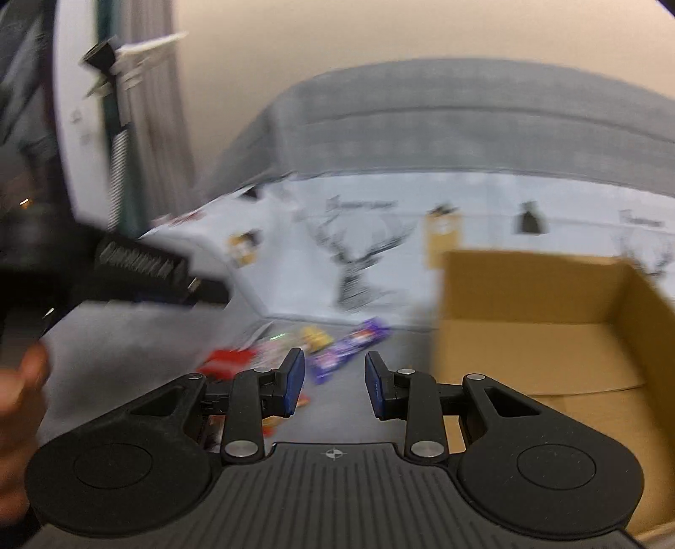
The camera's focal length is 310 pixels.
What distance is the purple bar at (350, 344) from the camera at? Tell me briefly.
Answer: Estimated at 42.1 centimeters.
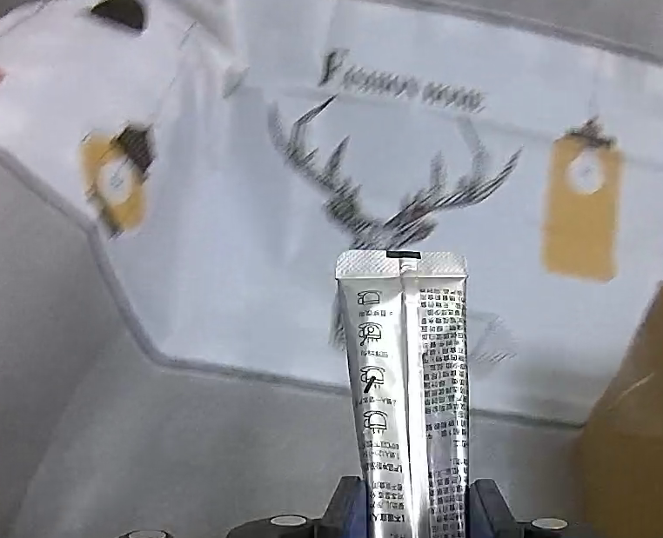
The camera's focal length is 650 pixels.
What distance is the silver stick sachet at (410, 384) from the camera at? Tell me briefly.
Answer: Estimated at 15.9 centimeters.
